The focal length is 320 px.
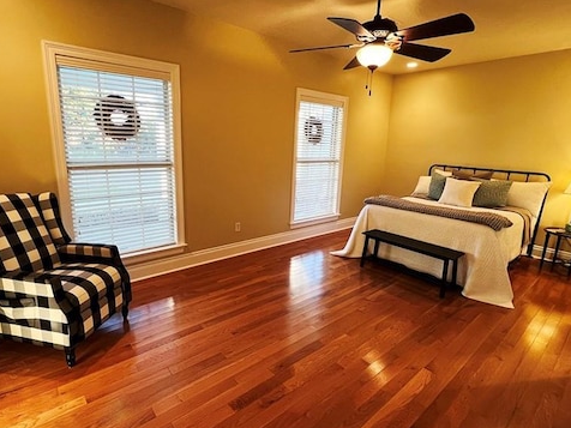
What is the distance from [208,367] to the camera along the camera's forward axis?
204 centimetres

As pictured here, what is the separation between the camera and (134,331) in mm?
2340

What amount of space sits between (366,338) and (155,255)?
7.19 feet

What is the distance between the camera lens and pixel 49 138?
2.47 meters

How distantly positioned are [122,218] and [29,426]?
1823 mm

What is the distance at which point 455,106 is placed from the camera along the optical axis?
5.00 meters

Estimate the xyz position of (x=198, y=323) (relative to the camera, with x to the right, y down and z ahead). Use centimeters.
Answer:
(-70, 86, 250)

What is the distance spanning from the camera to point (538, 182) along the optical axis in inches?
171

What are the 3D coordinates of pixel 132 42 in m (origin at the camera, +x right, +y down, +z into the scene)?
(-1.40, -1.56, 2.78)

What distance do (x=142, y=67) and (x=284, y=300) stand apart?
8.24ft

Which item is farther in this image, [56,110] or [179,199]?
[179,199]

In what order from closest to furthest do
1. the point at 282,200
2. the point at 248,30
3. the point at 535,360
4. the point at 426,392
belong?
the point at 426,392, the point at 535,360, the point at 248,30, the point at 282,200

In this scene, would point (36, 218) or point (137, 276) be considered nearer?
point (36, 218)

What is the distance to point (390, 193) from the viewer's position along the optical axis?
599cm

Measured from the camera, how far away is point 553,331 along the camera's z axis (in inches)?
105

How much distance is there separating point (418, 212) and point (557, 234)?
1.70 meters

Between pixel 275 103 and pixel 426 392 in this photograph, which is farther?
pixel 275 103

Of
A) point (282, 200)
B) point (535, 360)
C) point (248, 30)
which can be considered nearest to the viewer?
point (535, 360)

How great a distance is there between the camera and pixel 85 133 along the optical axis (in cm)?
265

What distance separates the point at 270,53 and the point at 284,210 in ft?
6.61

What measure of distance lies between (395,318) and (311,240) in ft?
7.16

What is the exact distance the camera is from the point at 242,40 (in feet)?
11.6

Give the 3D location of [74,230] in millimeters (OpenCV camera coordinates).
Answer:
(-1900, 149, 2748)
